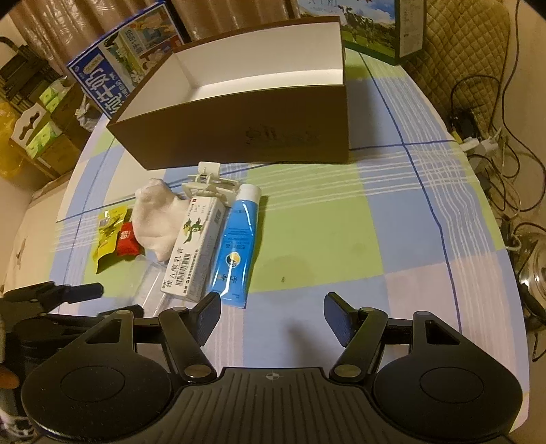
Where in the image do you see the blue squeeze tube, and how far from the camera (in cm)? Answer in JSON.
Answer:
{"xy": [235, 246], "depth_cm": 28.5}

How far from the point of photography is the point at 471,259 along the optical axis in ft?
0.709

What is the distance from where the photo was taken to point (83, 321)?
15.6 centimetres

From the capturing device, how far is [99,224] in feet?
1.223

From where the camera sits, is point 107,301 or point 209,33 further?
point 209,33

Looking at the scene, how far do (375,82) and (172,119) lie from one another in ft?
1.138

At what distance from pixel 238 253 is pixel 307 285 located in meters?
0.084

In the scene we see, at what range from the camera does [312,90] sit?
0.710 feet

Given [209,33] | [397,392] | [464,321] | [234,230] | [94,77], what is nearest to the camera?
[397,392]

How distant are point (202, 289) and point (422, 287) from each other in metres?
0.240

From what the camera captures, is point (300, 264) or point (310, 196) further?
point (310, 196)

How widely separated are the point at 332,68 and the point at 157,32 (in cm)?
43.1

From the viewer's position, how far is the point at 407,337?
3.10 inches

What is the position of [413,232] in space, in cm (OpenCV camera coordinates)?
(15.4, -0.5, 24.9)

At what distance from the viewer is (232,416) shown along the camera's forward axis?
0.043 meters

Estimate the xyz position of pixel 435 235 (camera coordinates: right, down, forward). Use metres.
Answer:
(0.180, -0.002, 0.240)

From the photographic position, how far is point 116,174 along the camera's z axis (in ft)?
1.421

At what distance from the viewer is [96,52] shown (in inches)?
14.62
